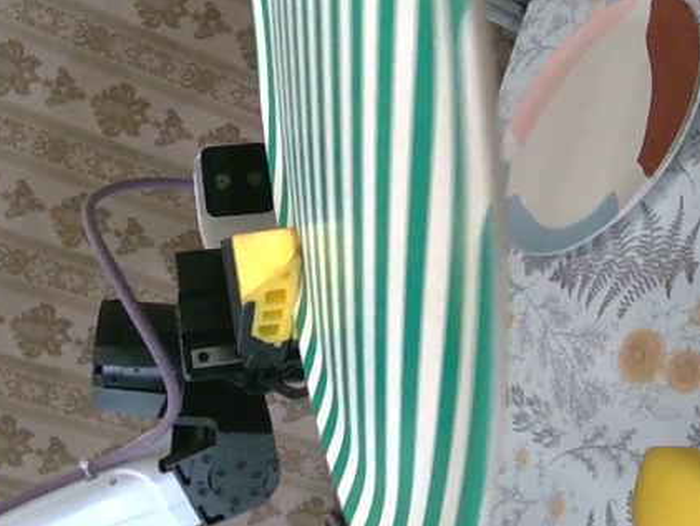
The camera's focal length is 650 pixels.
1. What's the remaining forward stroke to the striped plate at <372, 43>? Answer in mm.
About 45mm
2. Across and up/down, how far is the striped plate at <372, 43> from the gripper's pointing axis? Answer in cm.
1.1cm right, 5.4cm up
